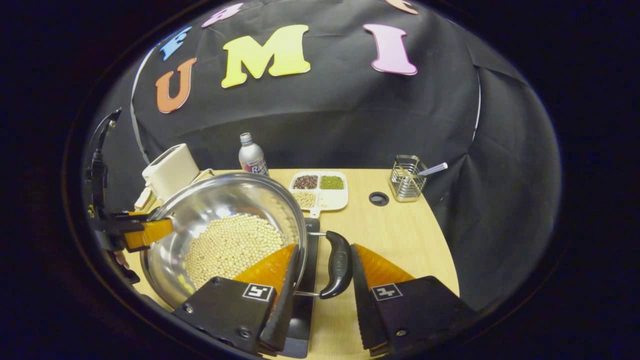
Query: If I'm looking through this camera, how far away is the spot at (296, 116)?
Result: 0.534 meters.
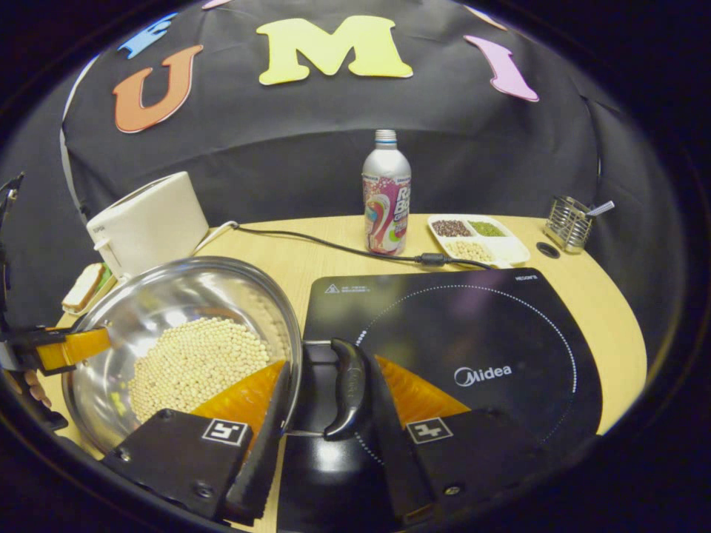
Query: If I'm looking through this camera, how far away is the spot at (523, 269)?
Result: 0.245 meters.
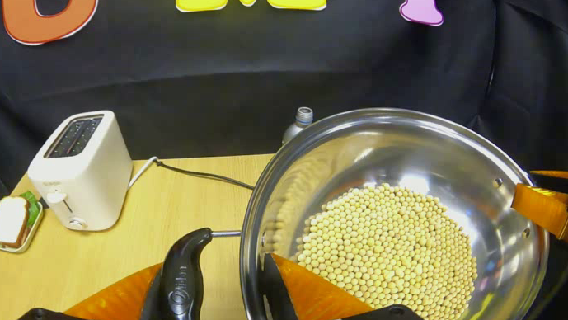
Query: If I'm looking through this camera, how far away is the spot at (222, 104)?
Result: 0.594 meters.
